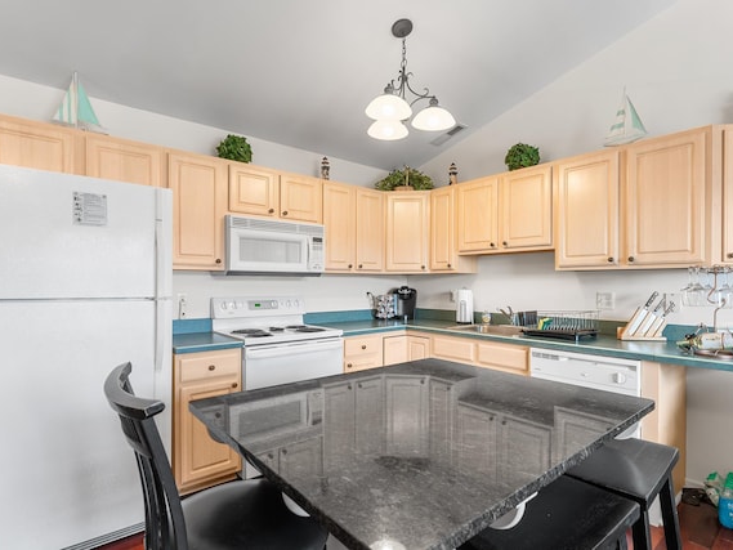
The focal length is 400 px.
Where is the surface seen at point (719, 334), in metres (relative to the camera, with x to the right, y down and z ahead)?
(1.86, 0.31, 2.04)

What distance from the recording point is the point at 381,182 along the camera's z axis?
12.5ft

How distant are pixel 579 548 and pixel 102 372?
205 cm

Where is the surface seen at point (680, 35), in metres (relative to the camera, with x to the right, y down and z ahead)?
(2.02, -1.54, 2.49)

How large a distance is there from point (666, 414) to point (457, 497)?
6.95 ft

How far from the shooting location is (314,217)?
327cm

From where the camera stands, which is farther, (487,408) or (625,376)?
(625,376)

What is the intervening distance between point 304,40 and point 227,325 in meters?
2.06

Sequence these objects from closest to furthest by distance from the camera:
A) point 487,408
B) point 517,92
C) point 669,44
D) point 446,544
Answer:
point 446,544 < point 487,408 < point 669,44 < point 517,92

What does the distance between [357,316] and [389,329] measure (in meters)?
0.66

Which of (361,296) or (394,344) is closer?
(394,344)

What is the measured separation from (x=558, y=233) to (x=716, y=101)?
1171mm

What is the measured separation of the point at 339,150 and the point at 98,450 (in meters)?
2.82

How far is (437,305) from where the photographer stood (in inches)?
158

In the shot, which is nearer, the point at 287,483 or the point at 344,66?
the point at 287,483

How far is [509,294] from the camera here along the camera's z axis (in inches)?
134

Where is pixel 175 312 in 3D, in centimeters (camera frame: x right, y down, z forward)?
(-136, 27, 290)

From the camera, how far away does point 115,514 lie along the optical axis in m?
1.99

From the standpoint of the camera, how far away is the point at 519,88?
3137 millimetres

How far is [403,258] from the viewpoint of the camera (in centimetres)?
368

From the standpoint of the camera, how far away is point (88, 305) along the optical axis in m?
1.93

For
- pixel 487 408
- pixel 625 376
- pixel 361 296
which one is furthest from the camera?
pixel 361 296

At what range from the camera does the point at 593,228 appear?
259cm
